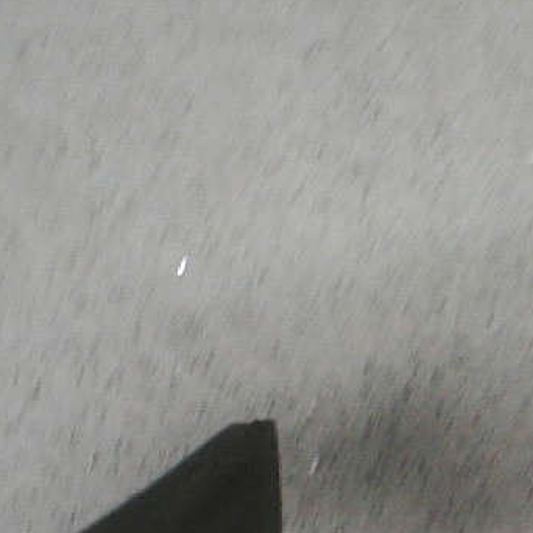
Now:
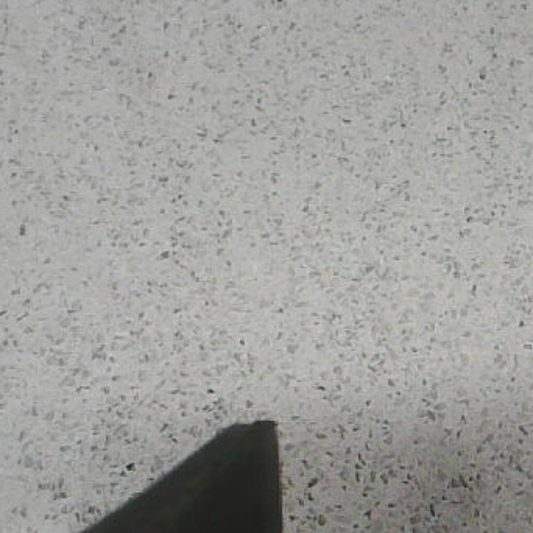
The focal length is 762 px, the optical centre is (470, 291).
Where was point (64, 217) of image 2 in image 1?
out of view
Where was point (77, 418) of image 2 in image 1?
out of view
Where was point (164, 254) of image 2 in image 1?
out of view
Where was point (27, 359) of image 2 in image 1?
out of view
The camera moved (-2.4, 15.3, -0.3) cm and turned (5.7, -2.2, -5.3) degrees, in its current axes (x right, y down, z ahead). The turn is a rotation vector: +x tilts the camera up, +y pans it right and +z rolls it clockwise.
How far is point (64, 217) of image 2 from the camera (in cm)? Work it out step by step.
Same point in image 1: out of view, so can't triangulate
Depth: about 26.4 cm
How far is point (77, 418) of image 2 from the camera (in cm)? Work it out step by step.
Same point in image 1: out of view, so can't triangulate
Depth: about 23.6 cm
